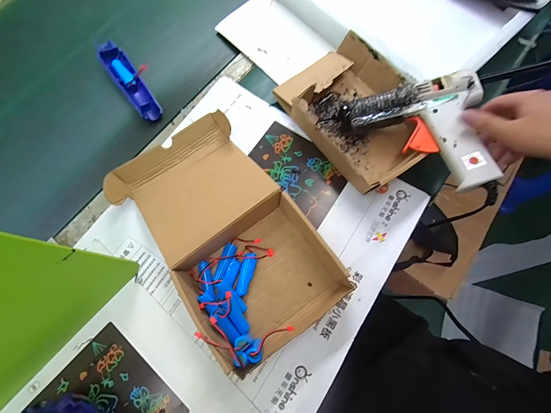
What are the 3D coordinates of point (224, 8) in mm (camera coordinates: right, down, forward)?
(-92, -358, 484)

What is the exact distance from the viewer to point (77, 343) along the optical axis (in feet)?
1.089

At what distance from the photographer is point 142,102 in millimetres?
420

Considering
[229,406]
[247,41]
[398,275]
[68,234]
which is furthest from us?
[398,275]

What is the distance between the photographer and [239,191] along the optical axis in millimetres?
354

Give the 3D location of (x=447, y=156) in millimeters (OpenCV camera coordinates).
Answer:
(211, -62, 329)

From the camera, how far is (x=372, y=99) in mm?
370

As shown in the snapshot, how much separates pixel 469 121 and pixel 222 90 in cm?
34.0

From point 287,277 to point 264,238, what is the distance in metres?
0.059

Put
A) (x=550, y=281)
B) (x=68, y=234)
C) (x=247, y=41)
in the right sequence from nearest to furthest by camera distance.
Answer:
(x=68, y=234) < (x=247, y=41) < (x=550, y=281)

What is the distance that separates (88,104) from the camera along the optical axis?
43.0cm

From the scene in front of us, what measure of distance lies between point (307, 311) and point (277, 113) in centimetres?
29.3

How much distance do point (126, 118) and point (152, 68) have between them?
0.313ft

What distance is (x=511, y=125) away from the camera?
11.43 inches

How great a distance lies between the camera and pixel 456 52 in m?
0.456

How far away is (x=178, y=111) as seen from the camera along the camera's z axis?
42.2 centimetres

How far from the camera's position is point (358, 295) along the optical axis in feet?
1.128

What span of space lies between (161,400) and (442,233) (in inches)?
28.80

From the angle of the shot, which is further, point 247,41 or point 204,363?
point 247,41

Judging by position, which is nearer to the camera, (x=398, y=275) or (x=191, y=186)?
(x=191, y=186)

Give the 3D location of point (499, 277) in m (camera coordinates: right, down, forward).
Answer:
(0.836, 0.267, 1.002)

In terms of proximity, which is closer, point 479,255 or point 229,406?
point 229,406

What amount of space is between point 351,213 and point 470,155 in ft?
0.504
